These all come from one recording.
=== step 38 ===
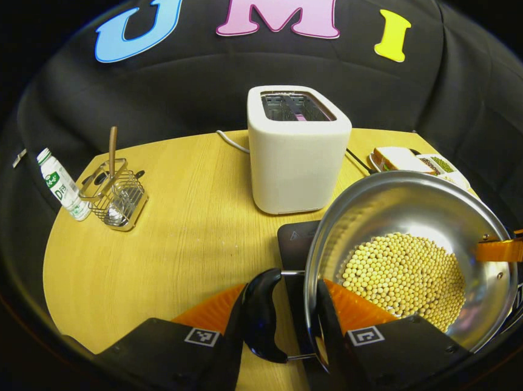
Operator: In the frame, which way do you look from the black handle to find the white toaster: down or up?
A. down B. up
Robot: B
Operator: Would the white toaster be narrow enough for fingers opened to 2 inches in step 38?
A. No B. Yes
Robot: A
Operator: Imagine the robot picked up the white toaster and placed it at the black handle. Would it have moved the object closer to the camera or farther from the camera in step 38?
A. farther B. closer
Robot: B
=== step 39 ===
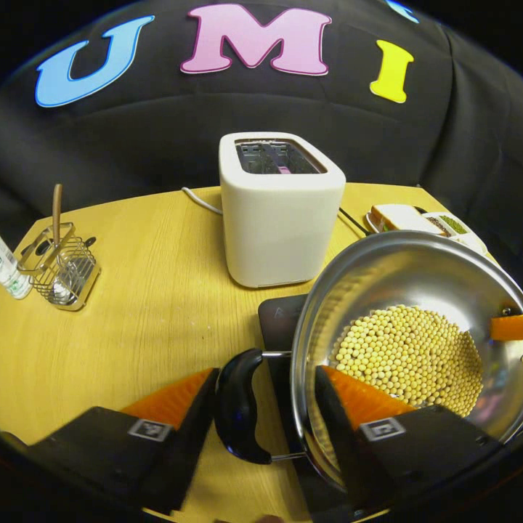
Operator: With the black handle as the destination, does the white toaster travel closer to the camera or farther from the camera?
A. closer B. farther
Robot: A
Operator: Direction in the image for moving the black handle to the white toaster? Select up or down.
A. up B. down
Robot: A
